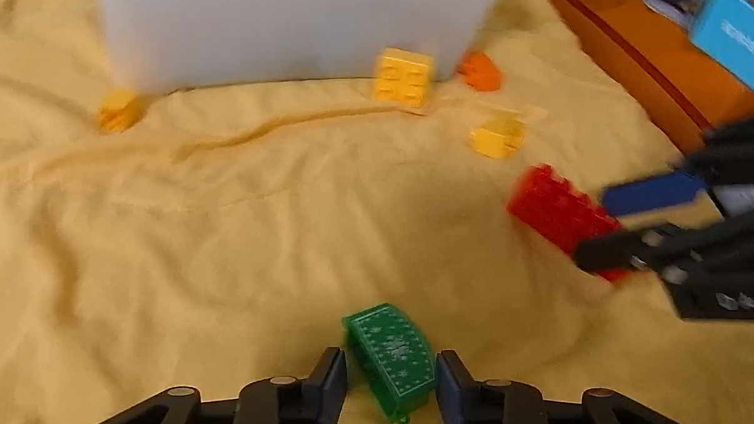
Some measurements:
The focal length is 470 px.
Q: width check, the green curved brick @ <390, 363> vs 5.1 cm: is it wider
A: no
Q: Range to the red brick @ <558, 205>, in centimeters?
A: The z-distance from the camera to the red brick @ <558, 205> is 21.7 cm.
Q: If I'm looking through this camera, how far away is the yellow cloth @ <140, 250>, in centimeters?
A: Relative to the camera, the yellow cloth @ <140, 250> sits at a depth of 17.0 cm.
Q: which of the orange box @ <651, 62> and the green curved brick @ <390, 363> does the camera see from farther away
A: When the orange box @ <651, 62> and the green curved brick @ <390, 363> are compared by camera distance, the farther is the orange box.
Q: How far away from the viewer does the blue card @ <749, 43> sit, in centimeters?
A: Seen from the camera, the blue card @ <749, 43> lies at a depth of 26.1 cm.
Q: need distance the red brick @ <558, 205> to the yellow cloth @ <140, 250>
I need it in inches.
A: distance from the red brick @ <558, 205> to the yellow cloth @ <140, 250> is roughly 7.5 in
